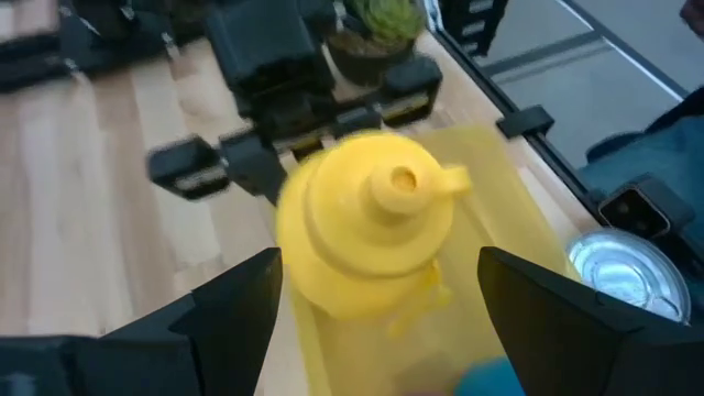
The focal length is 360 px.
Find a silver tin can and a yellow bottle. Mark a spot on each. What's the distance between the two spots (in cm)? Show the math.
Silver tin can: pixel (624, 267), depth ~ 26.7 cm
Yellow bottle: pixel (365, 208), depth ~ 10.1 cm
Offset in the image plane ~ 20.8 cm
Depth offset = 26.7 - 10.1 = 16.6 cm
Straight-line distance = sqrt(offset in the image plane**2 + depth offset**2) = sqrt(20.8**2 + 16.6**2) = 26.6 cm
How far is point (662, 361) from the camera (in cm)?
5.3
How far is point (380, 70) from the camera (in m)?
0.377
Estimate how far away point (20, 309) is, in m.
0.283
